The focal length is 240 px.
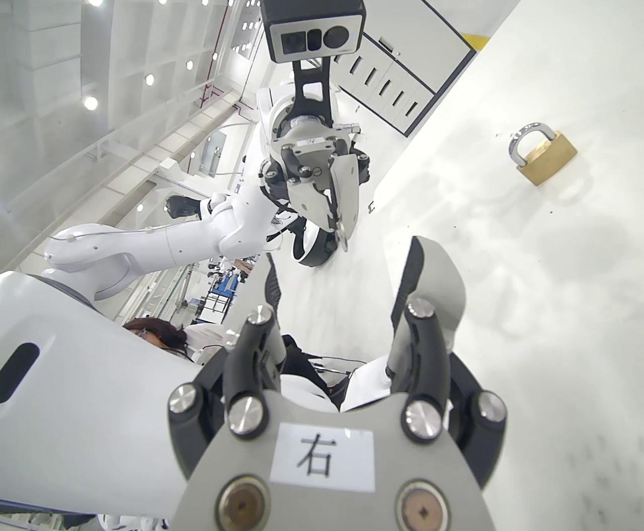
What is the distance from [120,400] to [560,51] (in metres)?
0.70

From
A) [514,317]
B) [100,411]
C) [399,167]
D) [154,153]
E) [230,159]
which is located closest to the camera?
[514,317]

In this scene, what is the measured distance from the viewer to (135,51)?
3.21 meters

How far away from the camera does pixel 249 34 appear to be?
4715 mm

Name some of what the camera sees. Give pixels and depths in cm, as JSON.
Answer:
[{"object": "lock", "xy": [545, 152], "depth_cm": 20.8}]

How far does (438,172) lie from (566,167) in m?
0.19

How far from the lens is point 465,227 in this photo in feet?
0.98

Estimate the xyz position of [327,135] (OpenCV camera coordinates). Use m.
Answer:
(0.002, -0.100, 0.209)

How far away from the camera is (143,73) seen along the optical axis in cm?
357.1

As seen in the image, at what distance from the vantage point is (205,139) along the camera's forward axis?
202.70 inches

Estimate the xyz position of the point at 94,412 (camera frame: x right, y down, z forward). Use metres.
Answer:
(-0.289, 0.204, 0.261)

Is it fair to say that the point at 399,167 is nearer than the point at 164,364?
No

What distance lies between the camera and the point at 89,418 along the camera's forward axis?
10.00 inches

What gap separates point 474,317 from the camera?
24.5 centimetres

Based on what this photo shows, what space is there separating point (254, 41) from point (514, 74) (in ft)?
20.80

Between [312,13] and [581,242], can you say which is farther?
[581,242]

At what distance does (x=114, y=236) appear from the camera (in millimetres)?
414

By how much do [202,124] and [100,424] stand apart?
6.14 meters
